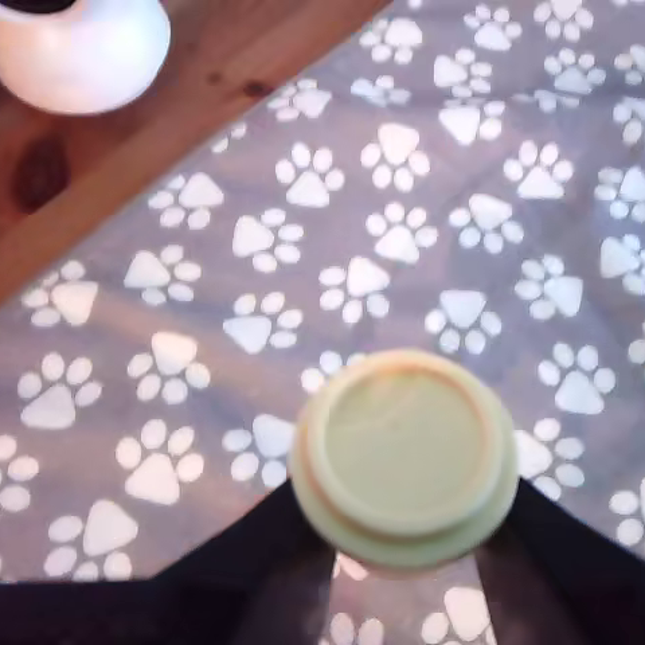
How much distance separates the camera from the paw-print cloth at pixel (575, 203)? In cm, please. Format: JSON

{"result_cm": 29.8}

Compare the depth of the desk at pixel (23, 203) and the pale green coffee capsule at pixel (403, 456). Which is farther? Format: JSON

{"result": "desk"}

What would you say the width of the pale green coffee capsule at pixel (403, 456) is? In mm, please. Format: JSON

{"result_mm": 32}

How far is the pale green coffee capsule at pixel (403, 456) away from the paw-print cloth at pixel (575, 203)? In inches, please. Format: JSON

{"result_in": 9.7}

